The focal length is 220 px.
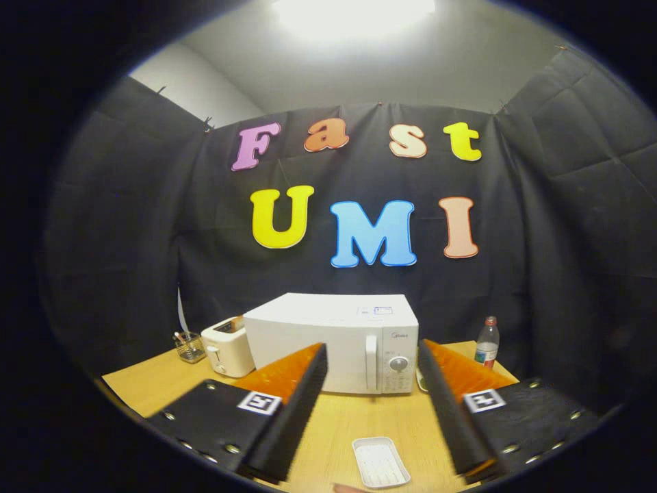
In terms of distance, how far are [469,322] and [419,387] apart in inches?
18.39

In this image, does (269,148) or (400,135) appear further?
(269,148)

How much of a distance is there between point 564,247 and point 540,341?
0.42 metres

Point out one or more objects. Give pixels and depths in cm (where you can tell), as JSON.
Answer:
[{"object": "microwave", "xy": [332, 343], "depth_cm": 41.1}, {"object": "wooden table", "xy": [347, 428]}]

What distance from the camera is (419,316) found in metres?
0.77

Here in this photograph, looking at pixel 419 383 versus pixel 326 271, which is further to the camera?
pixel 326 271

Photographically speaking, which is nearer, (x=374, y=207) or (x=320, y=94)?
(x=374, y=207)

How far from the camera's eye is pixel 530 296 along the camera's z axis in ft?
1.90

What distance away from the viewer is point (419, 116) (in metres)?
0.88

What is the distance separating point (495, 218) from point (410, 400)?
83.9cm

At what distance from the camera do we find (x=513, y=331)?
2.039ft

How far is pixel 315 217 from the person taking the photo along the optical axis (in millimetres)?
897

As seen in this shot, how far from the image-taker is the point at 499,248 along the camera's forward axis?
2.337 feet

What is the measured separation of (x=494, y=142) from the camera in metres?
0.75

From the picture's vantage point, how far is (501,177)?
0.73 meters

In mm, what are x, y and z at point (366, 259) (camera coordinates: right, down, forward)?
(142, 55, 836)

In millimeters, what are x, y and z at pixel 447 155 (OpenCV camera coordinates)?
(511, -486, 828)

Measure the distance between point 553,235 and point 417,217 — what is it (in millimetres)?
555
